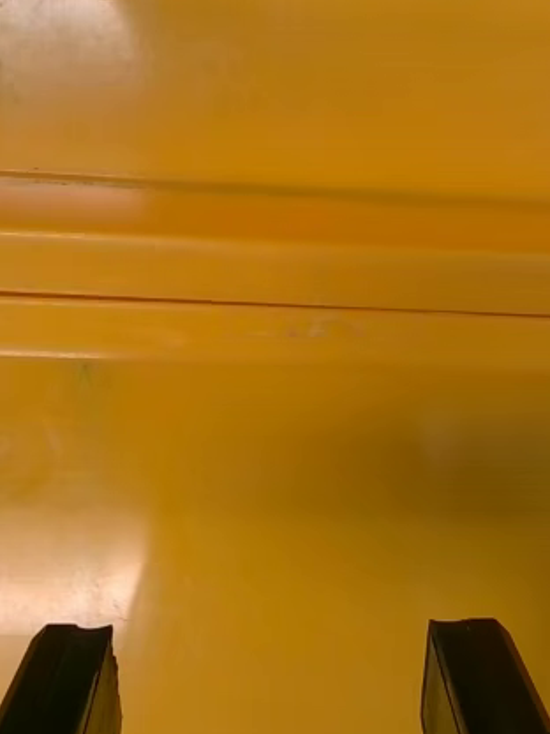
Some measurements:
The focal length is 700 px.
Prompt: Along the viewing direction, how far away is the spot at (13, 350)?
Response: About 6.4 in

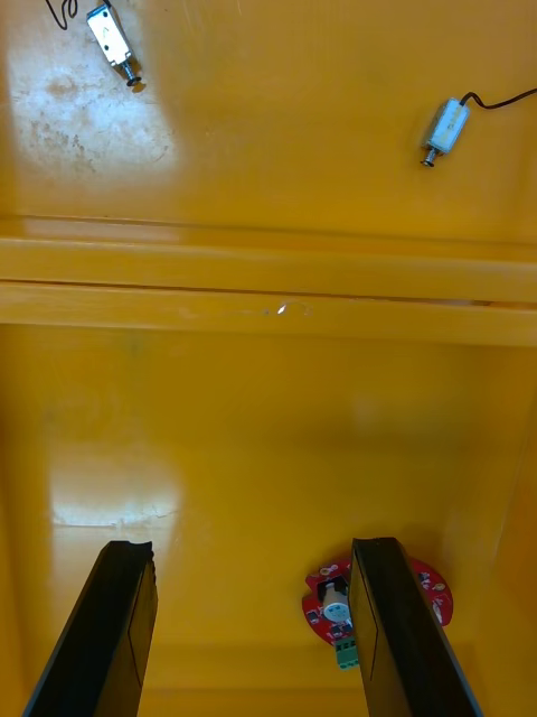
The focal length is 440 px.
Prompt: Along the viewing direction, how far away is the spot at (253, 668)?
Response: About 11.7 in

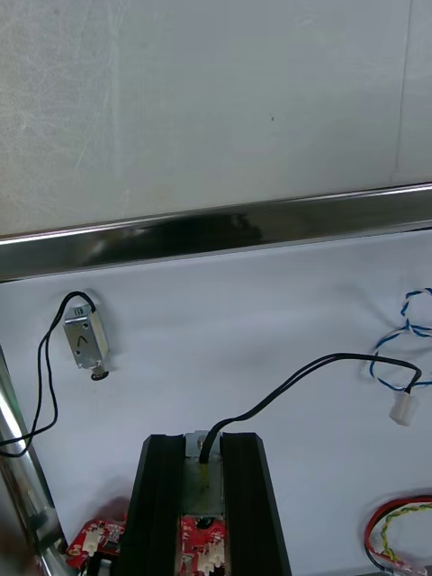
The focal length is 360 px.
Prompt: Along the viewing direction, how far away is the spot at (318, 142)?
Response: About 4.8 in

